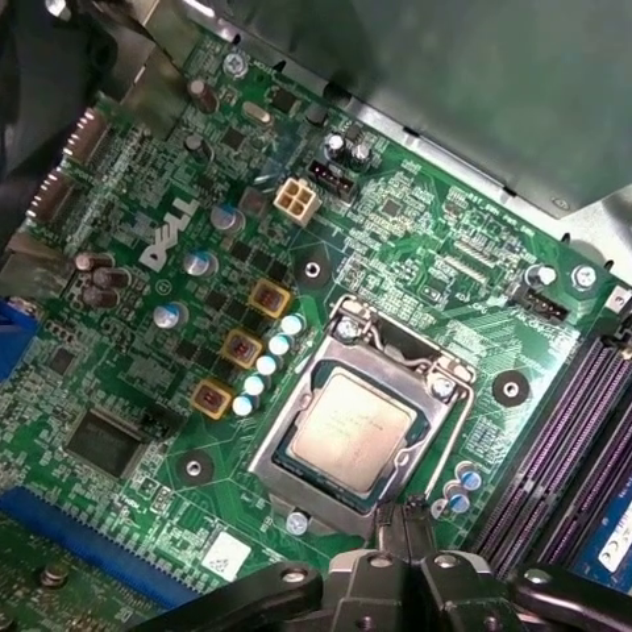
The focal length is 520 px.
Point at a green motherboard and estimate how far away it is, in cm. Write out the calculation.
Location: (407, 242)
Endpoints: (145, 560), (394, 143)
Span in pixels = √((394 − 145)² + (560 − 143)²) = 486 px
Real span ≈ 16.0 cm
Depth = focal length × real span / span in pixels = 520 × 16.0 / 486 = 17.1 cm
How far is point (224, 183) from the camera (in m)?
0.170
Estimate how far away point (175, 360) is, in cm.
17.0
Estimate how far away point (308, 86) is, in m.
0.178
